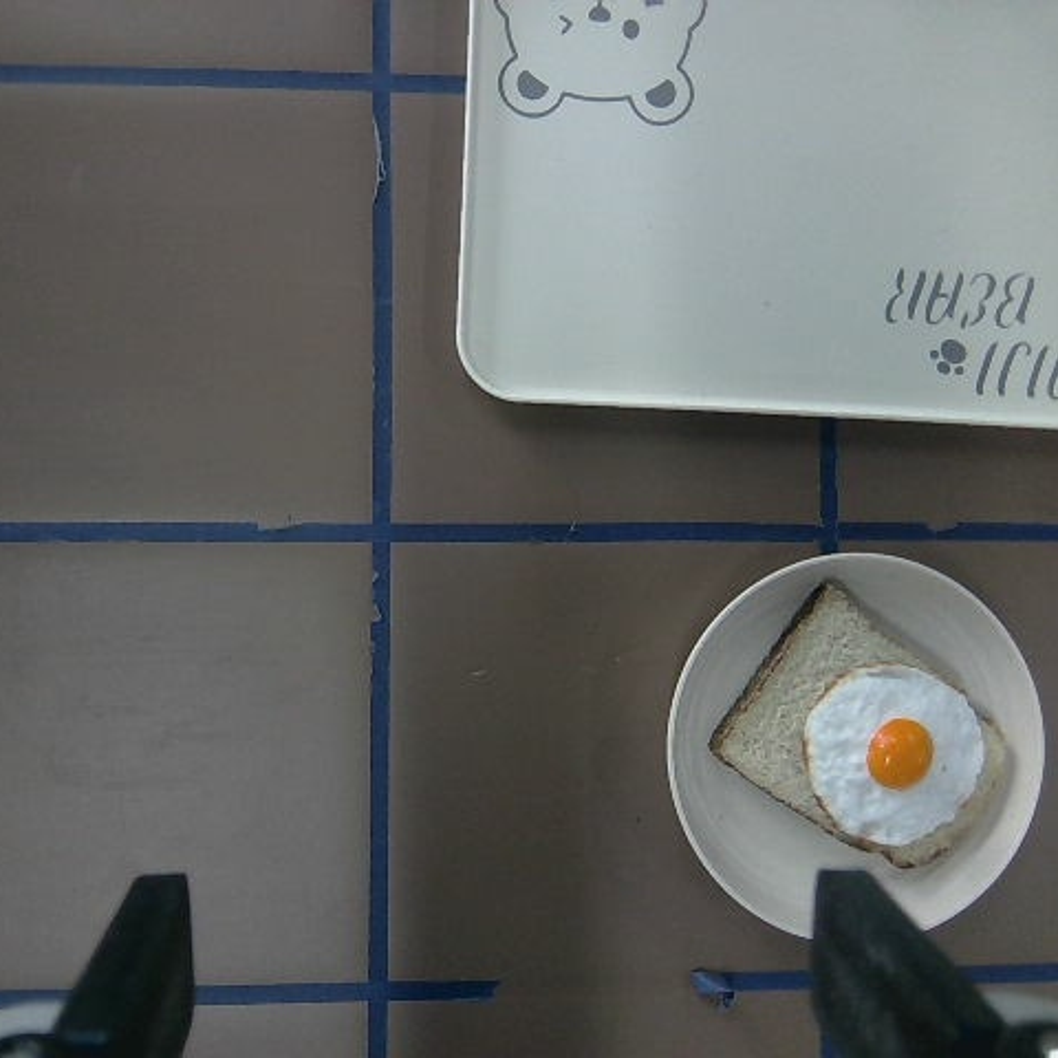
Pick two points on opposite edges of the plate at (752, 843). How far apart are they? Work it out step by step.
Actual size ≈ 19.4 cm
Edges: (669, 756), (1041, 729)
Apparent size = √((1041 - 669)² + (756 - 729)²) = 373 px
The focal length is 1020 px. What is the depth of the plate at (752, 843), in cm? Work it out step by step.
Distance = focal length × actual size / apparent size = 1020 × 19.4 / 373 = 53.1 cm
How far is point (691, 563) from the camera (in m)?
0.542
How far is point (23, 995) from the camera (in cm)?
51.8
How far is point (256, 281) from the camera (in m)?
0.534
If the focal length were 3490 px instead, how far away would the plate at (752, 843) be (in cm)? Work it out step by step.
Distance = focal length × actual size / apparent size = 3490 × 19.4 / 373 = 181.5 cm
